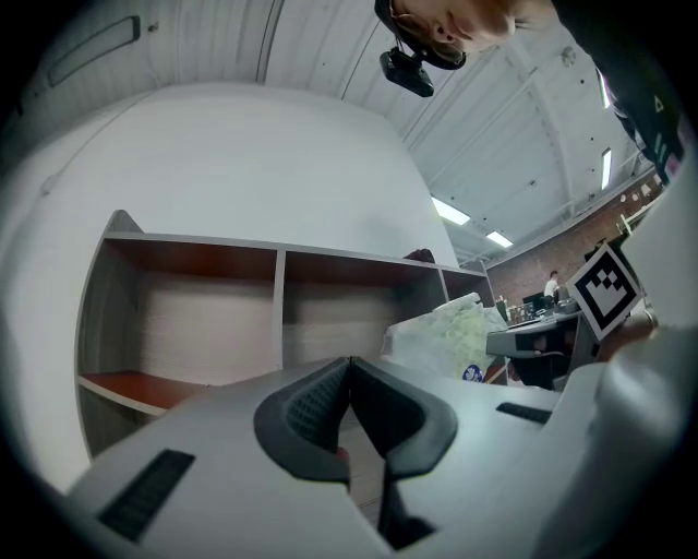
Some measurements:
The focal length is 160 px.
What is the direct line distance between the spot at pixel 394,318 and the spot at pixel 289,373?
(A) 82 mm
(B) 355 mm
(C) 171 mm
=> (B)
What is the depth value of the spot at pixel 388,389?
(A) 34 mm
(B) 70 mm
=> (B)
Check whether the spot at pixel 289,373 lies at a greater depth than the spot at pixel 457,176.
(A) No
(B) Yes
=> (A)
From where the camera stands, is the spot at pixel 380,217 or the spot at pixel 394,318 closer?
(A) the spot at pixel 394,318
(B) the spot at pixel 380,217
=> (A)
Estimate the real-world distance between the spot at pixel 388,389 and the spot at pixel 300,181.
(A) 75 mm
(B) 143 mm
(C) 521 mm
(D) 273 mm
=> (C)
